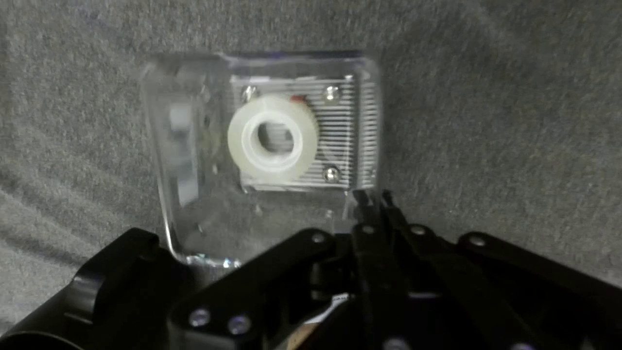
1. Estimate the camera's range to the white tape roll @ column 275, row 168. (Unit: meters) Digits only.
0.247
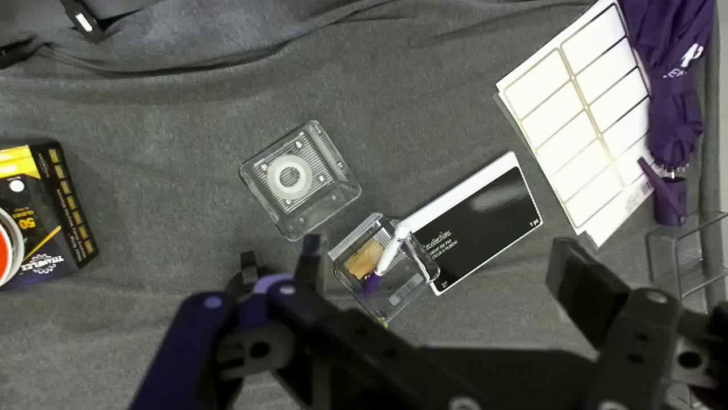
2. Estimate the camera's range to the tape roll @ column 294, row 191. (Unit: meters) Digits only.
0.535
